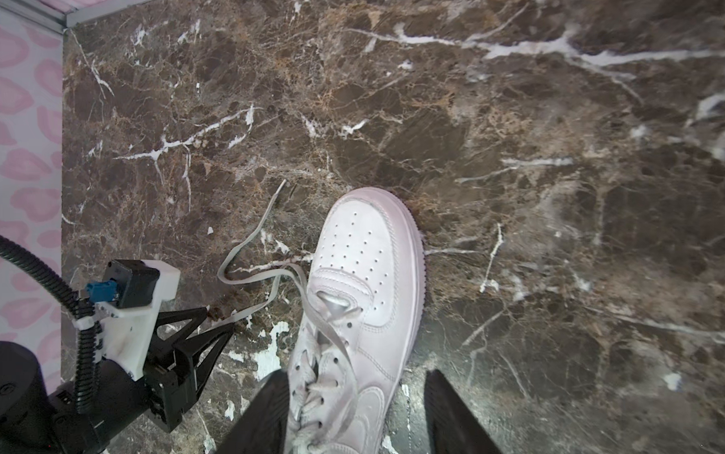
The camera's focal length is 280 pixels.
### how far away is point column 203, row 293 from the camera in this shot
1) 62.3 centimeters
2) 35.4 centimeters
3) 109.7 centimeters
4) 20.1 centimeters
2) 35.4 centimeters

### Report the depth value at point column 578, row 144.
1) 5.7 centimeters
2) 8.8 centimeters
3) 13.6 centimeters
4) 20.9 centimeters
4) 20.9 centimeters

### Which one is more in the foreground, point column 287, row 271 or point column 30, row 199?
1) point column 287, row 271
2) point column 30, row 199
1) point column 287, row 271

### which of point column 235, row 56 and point column 331, row 115 does the camera see from farther away
1) point column 331, row 115
2) point column 235, row 56
2) point column 235, row 56

### Guess how far point column 269, row 115 is from the lens.
1) 30.9 centimeters
2) 14.1 centimeters
3) 67.7 centimeters
4) 148.1 centimeters
1) 30.9 centimeters

### what's the real distance point column 331, row 115 to point column 203, row 293
1) 53.7 centimeters
2) 13.3 centimeters
3) 26.7 centimeters
3) 26.7 centimeters

### Distance, point column 30, row 199 to point column 578, row 144?
1) 140.3 centimeters
2) 82.7 centimeters
2) 82.7 centimeters

